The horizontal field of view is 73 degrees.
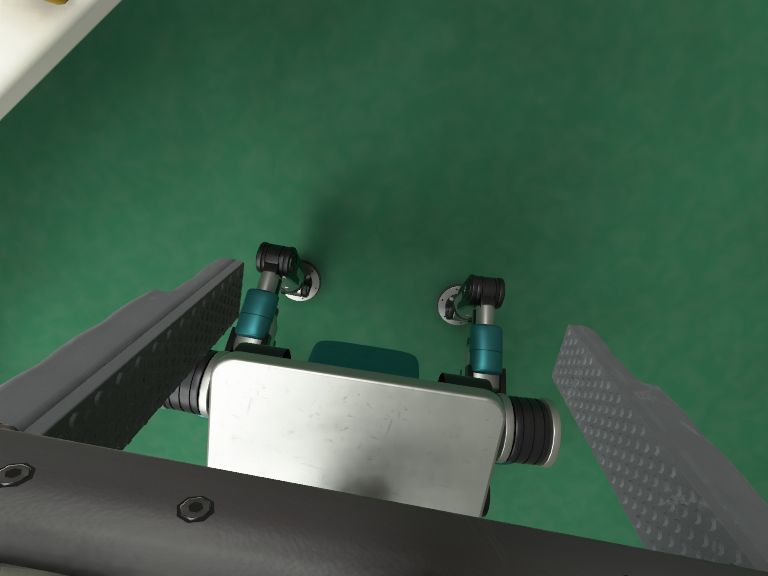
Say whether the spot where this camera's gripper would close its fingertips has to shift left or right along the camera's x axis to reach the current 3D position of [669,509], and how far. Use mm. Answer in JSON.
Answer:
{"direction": "right", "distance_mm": 59}

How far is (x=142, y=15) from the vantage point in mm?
1076

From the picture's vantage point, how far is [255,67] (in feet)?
3.596

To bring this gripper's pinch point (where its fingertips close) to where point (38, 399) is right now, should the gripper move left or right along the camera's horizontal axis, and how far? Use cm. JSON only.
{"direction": "left", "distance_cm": 7.3}

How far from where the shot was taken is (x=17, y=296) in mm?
1289

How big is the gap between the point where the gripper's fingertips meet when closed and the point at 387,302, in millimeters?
1038

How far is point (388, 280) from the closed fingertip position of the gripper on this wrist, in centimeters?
102.1

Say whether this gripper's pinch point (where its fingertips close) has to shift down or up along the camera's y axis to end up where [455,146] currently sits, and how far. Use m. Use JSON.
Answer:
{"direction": "up", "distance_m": 0.320}

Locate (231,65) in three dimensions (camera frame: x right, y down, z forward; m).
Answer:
(-0.322, -0.470, 1.097)

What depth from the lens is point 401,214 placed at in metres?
1.178

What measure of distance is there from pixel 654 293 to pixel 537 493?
0.610 m

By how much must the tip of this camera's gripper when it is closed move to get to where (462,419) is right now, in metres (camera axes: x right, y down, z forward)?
(0.086, 0.143, 0.407)

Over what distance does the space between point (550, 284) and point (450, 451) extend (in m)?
0.690

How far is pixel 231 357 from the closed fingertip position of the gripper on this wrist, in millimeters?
448

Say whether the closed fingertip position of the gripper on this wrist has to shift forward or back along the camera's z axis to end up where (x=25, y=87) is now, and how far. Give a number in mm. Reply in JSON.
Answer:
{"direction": "forward", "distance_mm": 234}

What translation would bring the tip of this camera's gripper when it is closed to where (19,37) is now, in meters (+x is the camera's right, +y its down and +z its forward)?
(-0.292, -0.209, 0.198)

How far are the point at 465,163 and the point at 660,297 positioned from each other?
0.555 meters

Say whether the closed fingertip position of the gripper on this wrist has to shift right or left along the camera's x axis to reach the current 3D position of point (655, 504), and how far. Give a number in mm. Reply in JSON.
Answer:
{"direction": "right", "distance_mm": 59}

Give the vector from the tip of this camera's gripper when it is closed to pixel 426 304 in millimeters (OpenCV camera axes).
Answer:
(95, 27, 1034)

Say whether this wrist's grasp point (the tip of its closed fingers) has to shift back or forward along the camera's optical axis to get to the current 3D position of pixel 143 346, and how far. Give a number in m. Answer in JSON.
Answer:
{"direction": "back", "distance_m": 0.081}
